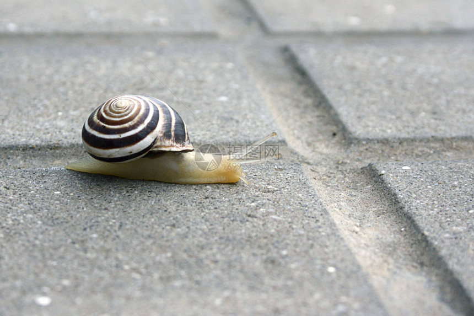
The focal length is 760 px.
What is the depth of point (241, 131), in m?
0.170
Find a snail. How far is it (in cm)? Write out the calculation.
Location: (150, 145)
Endpoints: (82, 129), (241, 169)
Size in pixels = √((241 − 82)² + (169 − 129)²) = 164 px
Actual size ≈ 3.3 cm
Depth = focal length × actual size ÷ size in pixels = 760 × 3.3 ÷ 164 = 15.3 cm
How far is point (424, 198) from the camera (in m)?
0.148
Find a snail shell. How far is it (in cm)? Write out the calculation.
Location: (134, 129)
Endpoints: (82, 132), (184, 126)
Size in pixels = √((184 − 82)² + (132 − 126)²) = 102 px
Actual size ≈ 2.1 cm
Depth = focal length × actual size ÷ size in pixels = 760 × 2.1 ÷ 102 = 15.6 cm
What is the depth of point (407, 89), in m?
0.193
